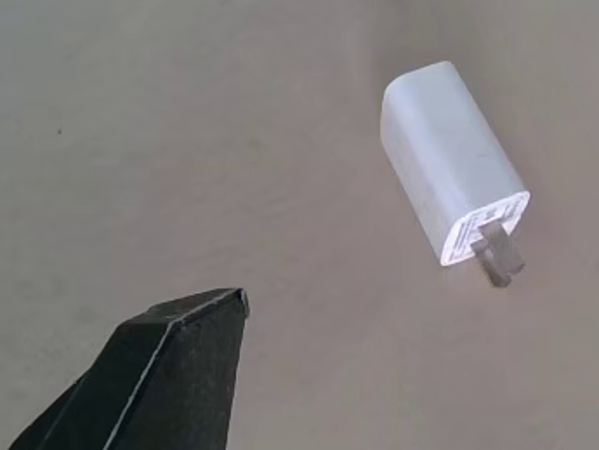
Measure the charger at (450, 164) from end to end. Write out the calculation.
Actual size ≈ 6.9 cm
Edge pixels: (402, 75), (511, 277)
Apparent size = √((511 - 402)² + (277 - 75)²) = 230 px
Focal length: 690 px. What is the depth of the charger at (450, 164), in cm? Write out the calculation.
Distance = focal length · actual size / apparent size = 690 · 6.9 / 230 = 20.7 cm
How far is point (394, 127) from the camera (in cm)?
20.8
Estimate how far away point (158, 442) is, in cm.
7.0
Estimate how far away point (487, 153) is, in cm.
19.9
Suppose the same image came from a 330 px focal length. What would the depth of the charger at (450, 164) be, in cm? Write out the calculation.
Distance = focal length · actual size / apparent size = 330 · 6.9 / 230 = 9.9 cm
